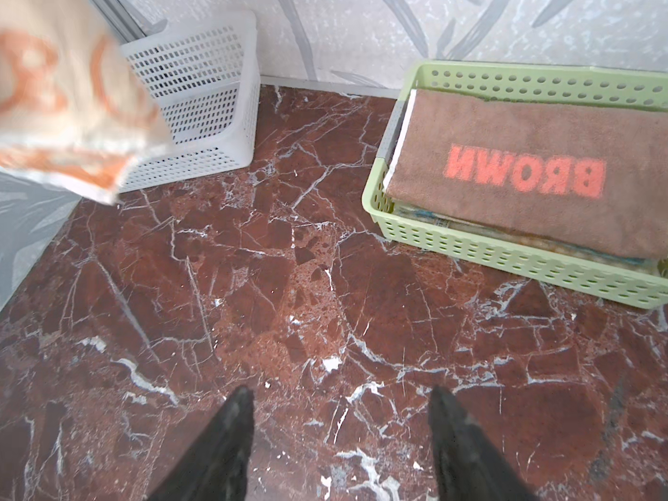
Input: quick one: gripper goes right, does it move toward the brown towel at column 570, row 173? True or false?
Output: true
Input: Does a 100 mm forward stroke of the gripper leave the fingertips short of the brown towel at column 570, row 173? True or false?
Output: true
